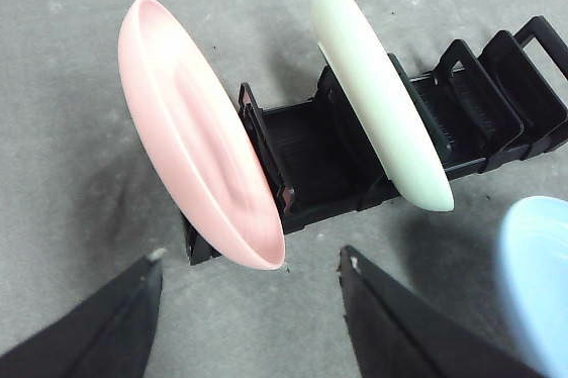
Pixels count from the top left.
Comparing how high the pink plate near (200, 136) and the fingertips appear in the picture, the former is higher.
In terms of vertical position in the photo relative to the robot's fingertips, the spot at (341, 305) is further down.
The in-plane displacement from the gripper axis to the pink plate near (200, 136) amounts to 43 mm left and 46 mm down.
